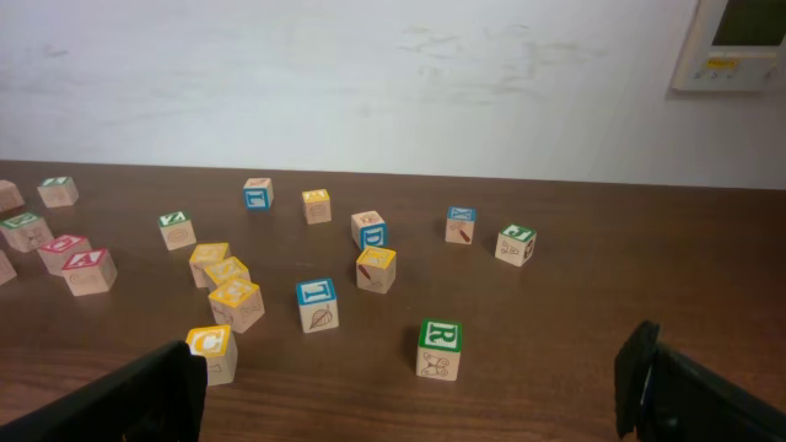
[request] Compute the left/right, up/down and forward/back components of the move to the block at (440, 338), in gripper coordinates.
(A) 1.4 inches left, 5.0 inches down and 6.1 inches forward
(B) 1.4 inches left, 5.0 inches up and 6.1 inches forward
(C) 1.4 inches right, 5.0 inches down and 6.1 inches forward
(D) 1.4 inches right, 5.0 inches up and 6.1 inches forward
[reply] (C) 1.4 inches right, 5.0 inches down and 6.1 inches forward
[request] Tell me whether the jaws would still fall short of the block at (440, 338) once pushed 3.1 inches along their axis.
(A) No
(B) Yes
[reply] (B) Yes
